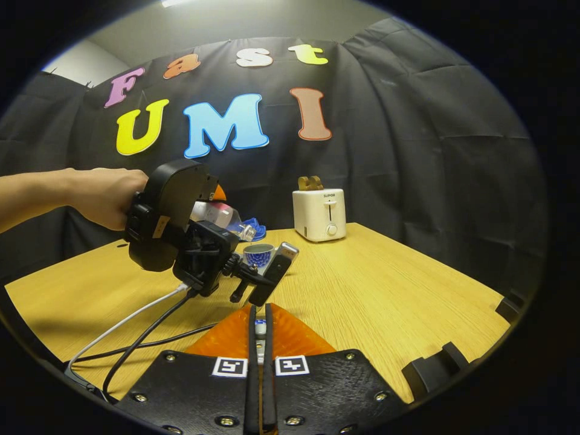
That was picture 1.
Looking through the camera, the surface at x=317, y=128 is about 0.755 m away.
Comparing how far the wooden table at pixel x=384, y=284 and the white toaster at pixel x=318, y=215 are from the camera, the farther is the white toaster.
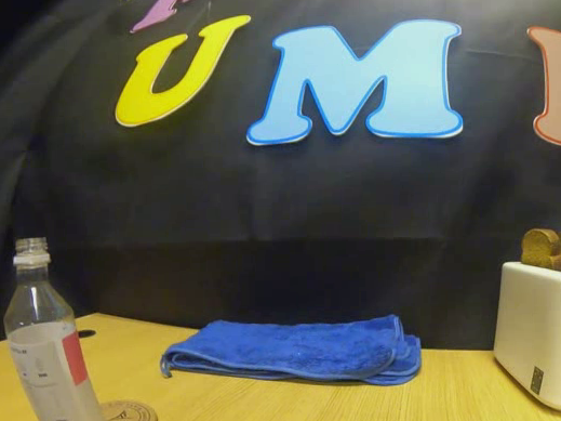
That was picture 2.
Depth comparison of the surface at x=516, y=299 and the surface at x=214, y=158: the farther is the surface at x=214, y=158.
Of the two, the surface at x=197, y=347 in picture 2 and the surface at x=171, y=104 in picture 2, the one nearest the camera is the surface at x=197, y=347 in picture 2.
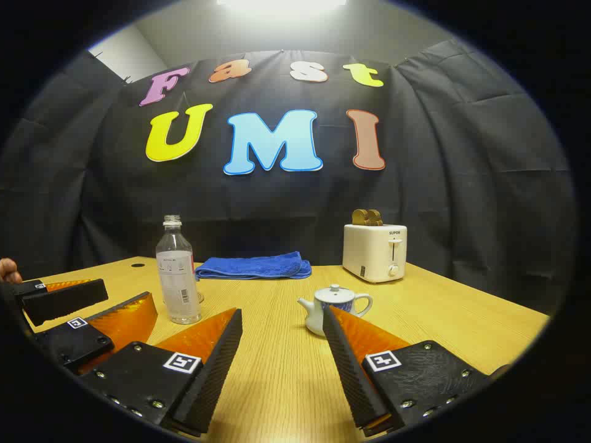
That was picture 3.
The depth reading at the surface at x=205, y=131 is 0.656 m.
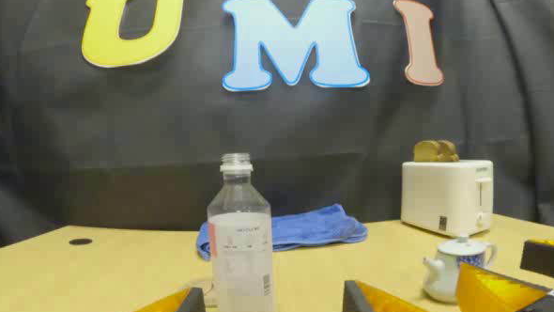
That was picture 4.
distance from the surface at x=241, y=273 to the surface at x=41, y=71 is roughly 0.926 m
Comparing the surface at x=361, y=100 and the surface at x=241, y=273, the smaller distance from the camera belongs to the surface at x=241, y=273.
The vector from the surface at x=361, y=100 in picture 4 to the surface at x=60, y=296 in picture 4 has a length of 0.803 m.
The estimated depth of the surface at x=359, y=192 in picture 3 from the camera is 0.707 m.
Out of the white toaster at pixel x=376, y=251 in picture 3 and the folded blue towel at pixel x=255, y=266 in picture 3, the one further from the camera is the folded blue towel.
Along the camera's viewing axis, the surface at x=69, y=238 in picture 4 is 0.605 m out.
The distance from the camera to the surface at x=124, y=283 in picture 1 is 0.283 m.
